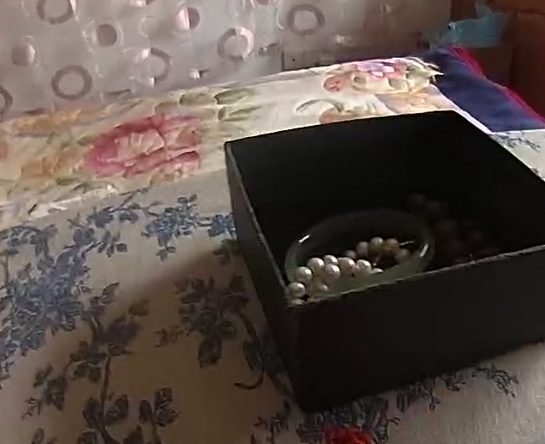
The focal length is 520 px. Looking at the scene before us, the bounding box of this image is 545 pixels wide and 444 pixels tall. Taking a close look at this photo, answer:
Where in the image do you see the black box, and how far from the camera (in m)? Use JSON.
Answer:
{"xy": [413, 247], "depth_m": 0.243}

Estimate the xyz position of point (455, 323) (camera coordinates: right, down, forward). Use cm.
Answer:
(6.7, 3.6, 18.0)

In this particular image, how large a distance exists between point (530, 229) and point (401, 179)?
8.2cm

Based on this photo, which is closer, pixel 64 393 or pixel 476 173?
pixel 64 393

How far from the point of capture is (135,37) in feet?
6.297

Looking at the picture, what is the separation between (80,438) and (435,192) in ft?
0.727

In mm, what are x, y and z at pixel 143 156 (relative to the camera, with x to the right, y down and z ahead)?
(-277, -146, 1088)

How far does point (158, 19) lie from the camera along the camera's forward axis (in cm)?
190.9

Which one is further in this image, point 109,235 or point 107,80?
point 107,80

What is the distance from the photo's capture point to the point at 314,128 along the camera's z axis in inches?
10.41

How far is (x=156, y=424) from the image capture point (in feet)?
0.634

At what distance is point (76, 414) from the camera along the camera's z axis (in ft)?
0.659

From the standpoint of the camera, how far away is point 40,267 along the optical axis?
0.296m

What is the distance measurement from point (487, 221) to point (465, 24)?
5.691ft

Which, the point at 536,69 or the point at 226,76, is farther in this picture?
the point at 226,76

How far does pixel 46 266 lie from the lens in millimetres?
295

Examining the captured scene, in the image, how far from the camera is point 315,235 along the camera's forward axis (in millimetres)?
265

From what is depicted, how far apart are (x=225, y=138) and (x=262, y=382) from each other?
37.42 inches
